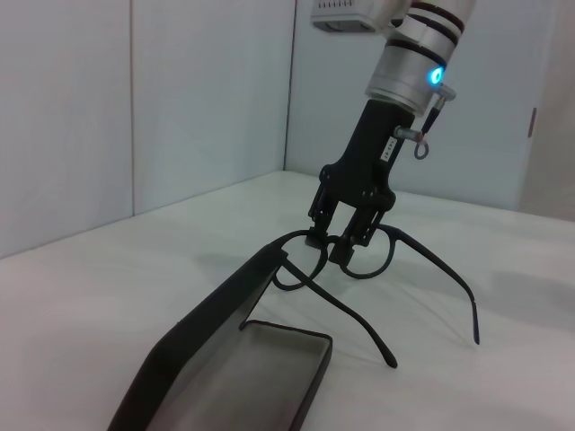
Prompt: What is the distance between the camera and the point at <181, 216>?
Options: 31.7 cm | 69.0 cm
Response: 69.0 cm

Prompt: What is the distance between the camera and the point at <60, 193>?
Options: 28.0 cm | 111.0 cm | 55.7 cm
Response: 55.7 cm

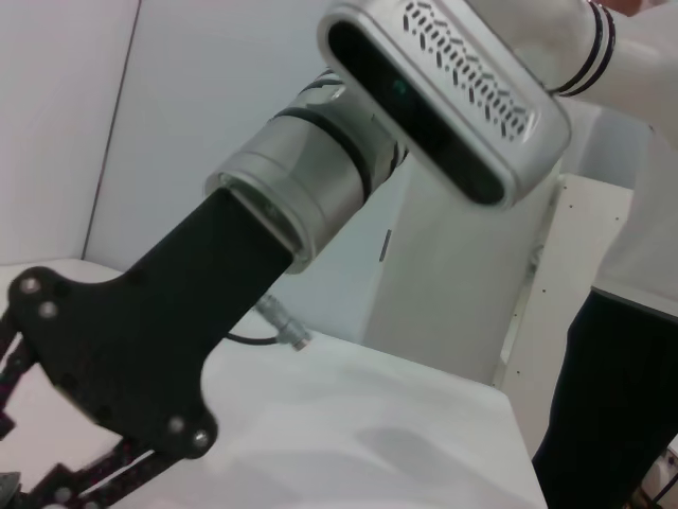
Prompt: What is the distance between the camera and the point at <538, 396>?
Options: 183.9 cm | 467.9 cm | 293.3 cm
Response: 183.9 cm

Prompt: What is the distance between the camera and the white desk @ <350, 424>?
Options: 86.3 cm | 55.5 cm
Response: 55.5 cm

